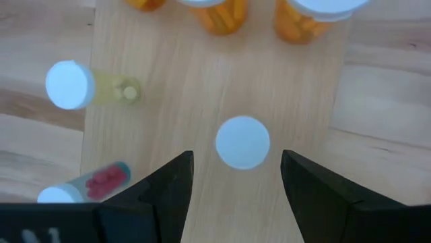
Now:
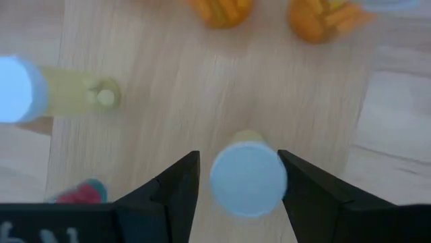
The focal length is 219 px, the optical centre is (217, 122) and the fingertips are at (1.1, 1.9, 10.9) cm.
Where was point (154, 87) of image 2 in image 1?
[168, 83]
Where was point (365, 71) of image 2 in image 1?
[338, 66]
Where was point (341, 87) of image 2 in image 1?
[319, 79]
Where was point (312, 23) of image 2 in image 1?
[291, 28]
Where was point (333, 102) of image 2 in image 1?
[312, 92]
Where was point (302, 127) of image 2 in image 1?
[288, 114]
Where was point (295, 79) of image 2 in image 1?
[282, 74]
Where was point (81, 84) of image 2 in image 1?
[110, 82]
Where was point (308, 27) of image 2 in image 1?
[289, 32]
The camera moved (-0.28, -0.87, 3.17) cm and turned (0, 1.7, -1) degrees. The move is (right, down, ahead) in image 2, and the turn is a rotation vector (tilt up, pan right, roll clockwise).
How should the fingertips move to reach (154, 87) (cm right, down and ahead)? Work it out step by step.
Same point in image 1: (168, 83)
Lens distortion: small
With the camera's turn undone = (168, 83) rotated by (0, -1.7, 1) degrees = (162, 82)
Shift in x = 162 − 154 = 8 px, too small to triangulate
Estimated depth ≈ 14.4 cm
Right of the camera = (x − centre x) × depth / focal length = (154 − 217) × 14.4 / 219 = -4.1 cm
Down from the camera = (y − centre y) × depth / focal length = (87 − 122) × 14.4 / 219 = -2.3 cm
Offset = (right, down, depth) − fingertips = (-4.1, -2.3, 14.4) − (1.1, 1.9, 10.9) = (-5.2, -4.2, 3.5) cm
Would closing now pinch that exact spot? no
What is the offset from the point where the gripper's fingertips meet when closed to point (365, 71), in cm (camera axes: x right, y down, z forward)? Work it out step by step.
Same point in image 1: (338, 66)
Lens distortion: small
With the camera's turn undone = (338, 66) rotated by (0, -1.7, 1) degrees = (331, 69)
Shift in x = 331 − 365 = -34 px
Pixels from centre = 331 − 217 = 114 px
Depth = (focal length × move right − pixels from centre × move ahead) / shift = (219 × (-0.28) − 114 × 3.17) / (-34) = (-61.32 − 361.38) / (-34) = -422.7 / (-34) = 12.4 cm
Right of the camera = (x − centre x) × depth / focal length = (365 − 217) × 12.4 / 219 = 8.4 cm
Down from the camera = (y − centre y) × depth / focal length = (71 − 122) × 12.4 / 219 = -2.9 cm
Offset = (right, down, depth) − fingertips = (8.4, -2.9, 12.4) − (1.1, 1.9, 10.9) = (7.3, -4.8, 1.5) cm
Would closing now pinch that exact spot? no
